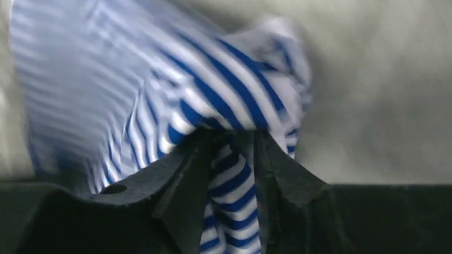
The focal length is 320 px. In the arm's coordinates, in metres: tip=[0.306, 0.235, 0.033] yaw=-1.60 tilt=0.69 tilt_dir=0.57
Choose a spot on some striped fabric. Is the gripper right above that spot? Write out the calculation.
Striped fabric: at (122, 70)
Going straight down, the gripper lands at: (231, 131)
Error right in the picture ≈ -0.068 m
Error up in the picture ≈ 0.022 m
Picture right, in the arm's axes = (cos(yaw), sin(yaw)) = (cos(-1.60), sin(-1.60)) = (-0.029, -1.000)
Picture up, in the arm's axes = (-sin(yaw), cos(yaw)) = (1.000, -0.029)
Move = error right · picture right + error up · picture up = -0.068 · (-0.029, -1.000) + 0.022 · (1.000, -0.029) = (0.024, 0.067) m
New position = tip + move = (0.306, 0.235) + (0.024, 0.067) = (0.330, 0.302) m
Distance to move = √(0.024² + 0.067²) = 0.071 m
Lined up (within 0.02 m)? 0.071 ≥ 0.02, so no
